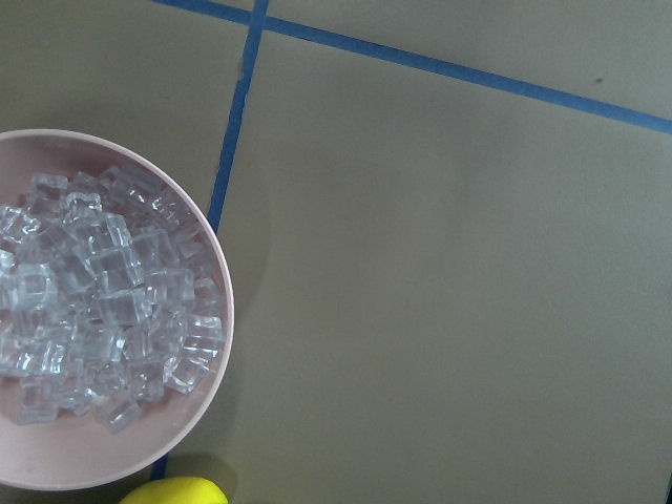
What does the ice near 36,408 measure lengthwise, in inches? About 1.2in.
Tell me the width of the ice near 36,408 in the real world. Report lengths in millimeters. About 21mm.
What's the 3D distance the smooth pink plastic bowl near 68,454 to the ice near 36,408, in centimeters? About 3.9cm.
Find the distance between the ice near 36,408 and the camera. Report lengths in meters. About 0.315m.
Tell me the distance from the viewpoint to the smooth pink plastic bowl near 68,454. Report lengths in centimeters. About 30.2cm.
